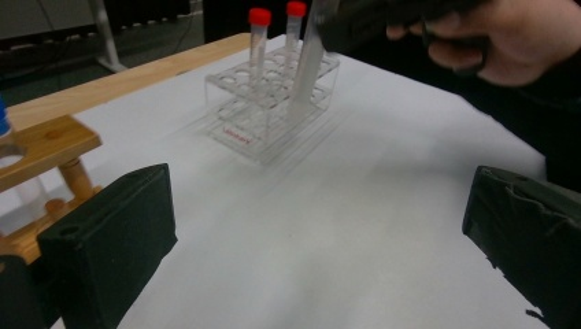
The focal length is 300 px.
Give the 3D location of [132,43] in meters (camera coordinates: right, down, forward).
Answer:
(-1.061, -0.817, 1.979)

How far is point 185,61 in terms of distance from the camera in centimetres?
52.7

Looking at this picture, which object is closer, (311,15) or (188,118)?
(311,15)

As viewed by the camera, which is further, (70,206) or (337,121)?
(337,121)

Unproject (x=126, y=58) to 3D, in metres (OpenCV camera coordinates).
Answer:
(-1.004, -0.655, 1.811)

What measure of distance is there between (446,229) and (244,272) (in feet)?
0.64

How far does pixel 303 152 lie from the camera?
1.128ft

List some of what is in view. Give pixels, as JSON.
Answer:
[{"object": "clear rack", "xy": [274, 103]}]

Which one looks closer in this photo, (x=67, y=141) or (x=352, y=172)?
(x=67, y=141)

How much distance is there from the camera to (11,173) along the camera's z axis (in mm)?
160

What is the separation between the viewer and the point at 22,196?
18.4 centimetres

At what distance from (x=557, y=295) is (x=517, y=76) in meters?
0.22

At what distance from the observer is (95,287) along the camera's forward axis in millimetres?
57

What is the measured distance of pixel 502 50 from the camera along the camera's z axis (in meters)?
0.21

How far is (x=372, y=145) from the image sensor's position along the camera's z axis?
1.222ft

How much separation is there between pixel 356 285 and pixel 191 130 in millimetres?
244

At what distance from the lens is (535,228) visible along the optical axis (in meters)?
0.07

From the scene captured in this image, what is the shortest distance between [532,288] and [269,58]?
344 millimetres
